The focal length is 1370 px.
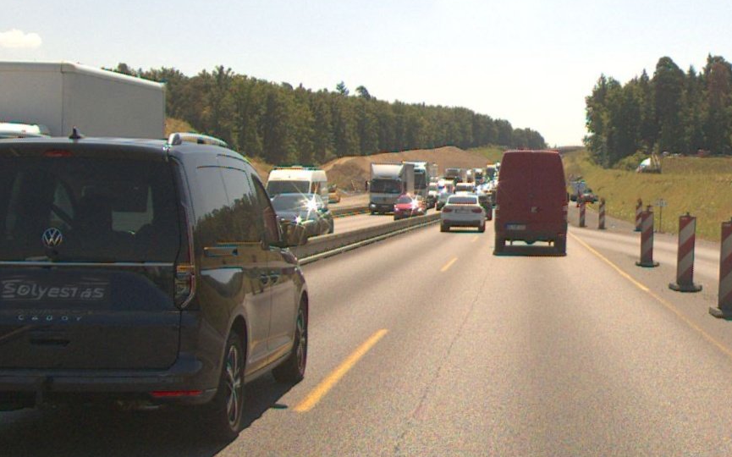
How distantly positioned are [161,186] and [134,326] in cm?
72

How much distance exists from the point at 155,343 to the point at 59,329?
460 mm

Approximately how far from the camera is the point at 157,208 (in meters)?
7.19

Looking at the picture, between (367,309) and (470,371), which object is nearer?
(470,371)

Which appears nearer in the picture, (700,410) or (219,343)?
(219,343)

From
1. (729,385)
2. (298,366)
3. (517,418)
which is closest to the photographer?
(517,418)

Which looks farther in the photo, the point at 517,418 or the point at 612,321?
the point at 612,321

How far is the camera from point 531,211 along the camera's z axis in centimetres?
3522

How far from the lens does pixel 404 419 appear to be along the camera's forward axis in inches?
371

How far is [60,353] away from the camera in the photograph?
23.1 ft

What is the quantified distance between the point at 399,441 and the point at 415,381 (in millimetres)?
2650

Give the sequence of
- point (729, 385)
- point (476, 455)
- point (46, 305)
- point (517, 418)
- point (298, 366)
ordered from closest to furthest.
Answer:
point (46, 305), point (476, 455), point (517, 418), point (729, 385), point (298, 366)

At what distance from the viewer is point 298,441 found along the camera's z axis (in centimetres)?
849

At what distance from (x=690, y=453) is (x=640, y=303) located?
11.9 metres

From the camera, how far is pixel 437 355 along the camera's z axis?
42.4ft

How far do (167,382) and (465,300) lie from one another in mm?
12566

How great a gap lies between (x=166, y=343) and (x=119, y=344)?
23cm

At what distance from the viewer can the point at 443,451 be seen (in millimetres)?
8237

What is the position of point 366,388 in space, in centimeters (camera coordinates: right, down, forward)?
(2, 119, 1087)

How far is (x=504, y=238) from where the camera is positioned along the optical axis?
36.6 m

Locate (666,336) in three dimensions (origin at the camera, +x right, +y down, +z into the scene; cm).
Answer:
(326, 113, 1466)

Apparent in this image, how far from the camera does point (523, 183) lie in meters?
35.3

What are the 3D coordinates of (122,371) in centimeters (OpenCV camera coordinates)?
(-121, 69, 711)
